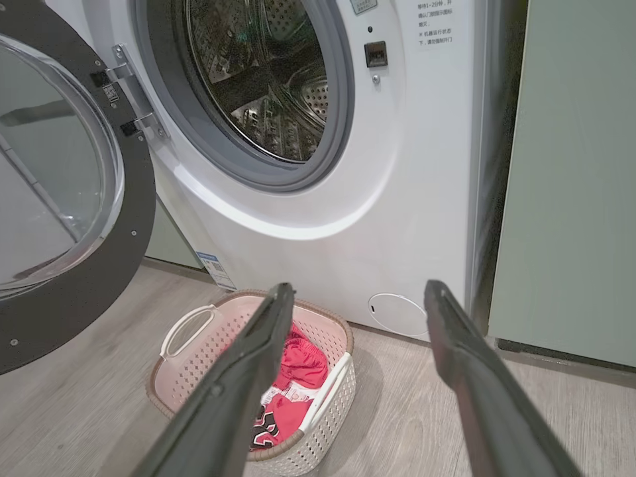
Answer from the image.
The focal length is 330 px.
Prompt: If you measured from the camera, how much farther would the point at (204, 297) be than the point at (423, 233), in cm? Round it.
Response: ~49 centimeters

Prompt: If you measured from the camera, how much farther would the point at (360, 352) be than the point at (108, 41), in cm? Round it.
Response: ~14 centimeters

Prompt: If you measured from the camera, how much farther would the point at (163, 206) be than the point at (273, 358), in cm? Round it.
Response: ~64 centimeters

